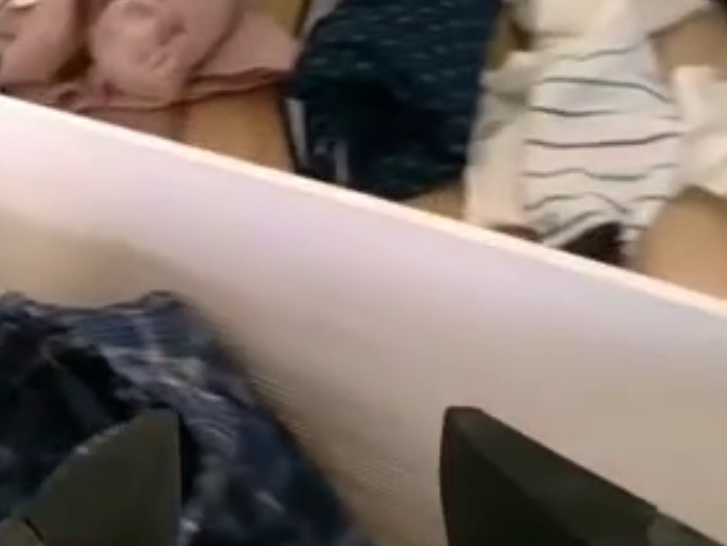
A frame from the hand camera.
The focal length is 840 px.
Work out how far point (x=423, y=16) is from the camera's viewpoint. Approximately 0.514 metres.
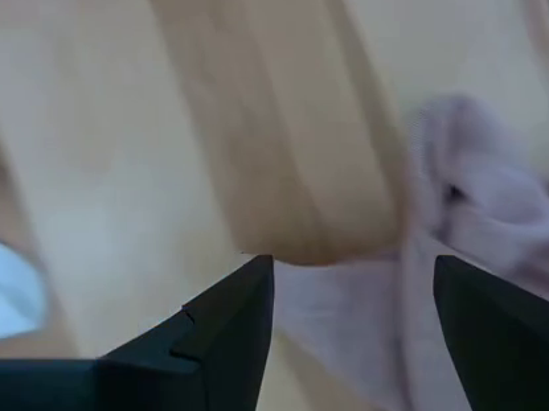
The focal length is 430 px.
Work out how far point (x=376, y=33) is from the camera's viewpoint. Approximately 0.240 metres.
